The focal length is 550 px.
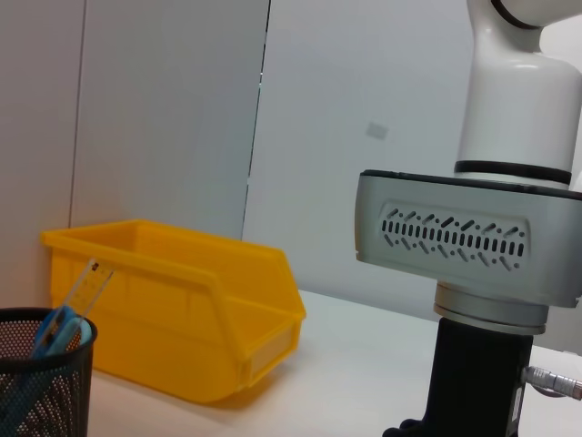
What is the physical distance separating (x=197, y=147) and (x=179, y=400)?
359 mm

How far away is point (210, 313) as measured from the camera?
1.469ft

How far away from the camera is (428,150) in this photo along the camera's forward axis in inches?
31.95

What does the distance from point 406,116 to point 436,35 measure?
0.389 ft

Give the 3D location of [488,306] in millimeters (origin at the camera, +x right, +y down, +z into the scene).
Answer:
(101, 42, 277)

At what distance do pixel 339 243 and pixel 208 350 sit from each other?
0.45m

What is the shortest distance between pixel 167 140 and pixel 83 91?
0.15 m

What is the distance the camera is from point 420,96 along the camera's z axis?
80.5 cm

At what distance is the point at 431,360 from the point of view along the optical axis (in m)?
0.65

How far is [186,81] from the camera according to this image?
2.234 feet

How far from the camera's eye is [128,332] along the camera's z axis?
48.8 cm

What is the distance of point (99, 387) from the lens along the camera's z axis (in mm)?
484

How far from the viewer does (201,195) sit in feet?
2.52

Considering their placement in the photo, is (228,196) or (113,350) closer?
(113,350)

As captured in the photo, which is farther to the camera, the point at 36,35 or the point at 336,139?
the point at 336,139

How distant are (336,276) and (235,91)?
324mm

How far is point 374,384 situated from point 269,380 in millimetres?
108

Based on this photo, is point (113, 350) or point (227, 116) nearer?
point (113, 350)

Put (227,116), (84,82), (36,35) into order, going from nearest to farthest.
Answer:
(36,35) < (84,82) < (227,116)

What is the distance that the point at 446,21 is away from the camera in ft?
2.56

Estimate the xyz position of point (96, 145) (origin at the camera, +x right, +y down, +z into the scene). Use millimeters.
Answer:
(-187, -75, 554)

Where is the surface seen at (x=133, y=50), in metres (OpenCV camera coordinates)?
(-0.157, -0.177, 0.578)

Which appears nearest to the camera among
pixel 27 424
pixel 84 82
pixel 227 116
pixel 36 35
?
pixel 27 424
